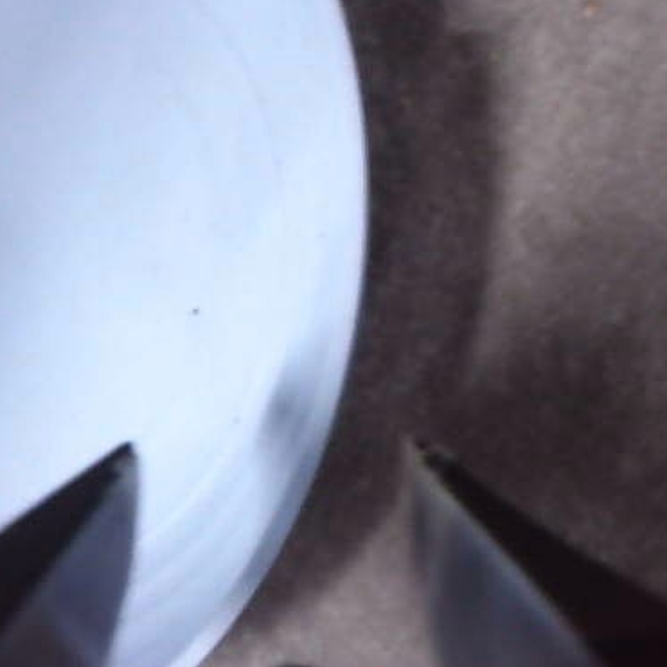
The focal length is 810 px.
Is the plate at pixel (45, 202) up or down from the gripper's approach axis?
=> Go up.
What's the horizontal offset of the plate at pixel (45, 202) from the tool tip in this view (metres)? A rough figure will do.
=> Just about 0.05m left.
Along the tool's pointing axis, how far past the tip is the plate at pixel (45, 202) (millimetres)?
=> About 67mm, forward only.
